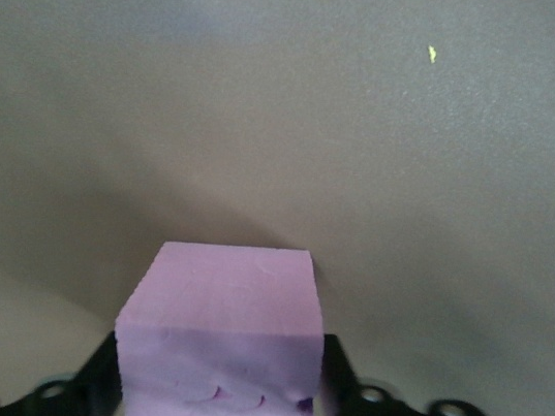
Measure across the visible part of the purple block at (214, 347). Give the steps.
Physical size ≈ 6.0 cm
Opposite edges: (118, 347), (322, 347)
Size in pixels = 322 − 118 = 204 px
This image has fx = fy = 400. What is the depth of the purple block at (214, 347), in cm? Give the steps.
Depth = focal length × physical size / size in pixels = 400 × 6.0 / 204 = 11.8 cm
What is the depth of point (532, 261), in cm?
16.5
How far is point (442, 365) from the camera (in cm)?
18.3
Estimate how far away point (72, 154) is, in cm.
16.0
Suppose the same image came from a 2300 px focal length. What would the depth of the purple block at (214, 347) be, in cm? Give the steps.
Depth = focal length × physical size / size in pixels = 2300 × 6.0 / 204 = 67.6 cm
